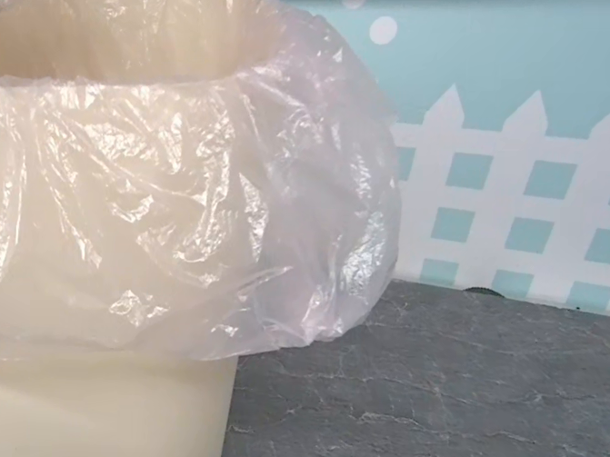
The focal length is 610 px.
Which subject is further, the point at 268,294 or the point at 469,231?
the point at 469,231

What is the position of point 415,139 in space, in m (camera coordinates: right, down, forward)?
(0.090, -0.074, 0.656)

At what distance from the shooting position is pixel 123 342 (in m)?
0.182

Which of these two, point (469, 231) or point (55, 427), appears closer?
point (55, 427)

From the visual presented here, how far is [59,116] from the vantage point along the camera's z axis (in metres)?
0.175

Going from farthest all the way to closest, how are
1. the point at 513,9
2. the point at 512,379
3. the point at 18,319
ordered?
1. the point at 513,9
2. the point at 512,379
3. the point at 18,319

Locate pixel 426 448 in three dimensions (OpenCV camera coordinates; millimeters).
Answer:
(77, 141, 463)

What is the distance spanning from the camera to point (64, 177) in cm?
17.2

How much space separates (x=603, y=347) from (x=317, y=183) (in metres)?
0.471

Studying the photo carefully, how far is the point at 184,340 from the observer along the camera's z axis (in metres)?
0.190

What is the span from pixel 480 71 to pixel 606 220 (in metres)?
0.170

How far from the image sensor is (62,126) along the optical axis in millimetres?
175

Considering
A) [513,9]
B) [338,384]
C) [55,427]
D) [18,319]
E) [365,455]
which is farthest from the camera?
[513,9]

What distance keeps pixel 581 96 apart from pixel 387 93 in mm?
145

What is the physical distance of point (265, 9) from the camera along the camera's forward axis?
298 mm

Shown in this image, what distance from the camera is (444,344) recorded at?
57.0cm

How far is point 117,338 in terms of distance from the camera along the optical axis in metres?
0.181

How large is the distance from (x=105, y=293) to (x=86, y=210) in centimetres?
2.4

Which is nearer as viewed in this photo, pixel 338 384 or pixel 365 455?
pixel 365 455

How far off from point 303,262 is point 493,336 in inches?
16.71

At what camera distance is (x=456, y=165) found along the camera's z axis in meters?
0.663

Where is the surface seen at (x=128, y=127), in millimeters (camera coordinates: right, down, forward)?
(-52, -29, 181)

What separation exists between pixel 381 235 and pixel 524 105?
1.494 feet
